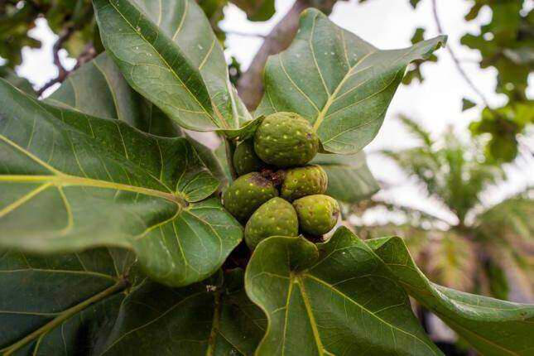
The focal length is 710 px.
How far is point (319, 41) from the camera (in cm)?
54.4
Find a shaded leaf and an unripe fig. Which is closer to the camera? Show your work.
Shaded leaf: at (336, 82), depth ~ 52.2 cm
Unripe fig: at (286, 140), depth ~ 43.6 cm
Depths: 43.6 < 52.2
Answer: unripe fig
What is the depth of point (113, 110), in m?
0.527
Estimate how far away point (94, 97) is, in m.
0.532
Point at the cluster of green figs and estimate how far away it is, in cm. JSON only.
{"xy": [281, 182], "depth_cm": 44.8}
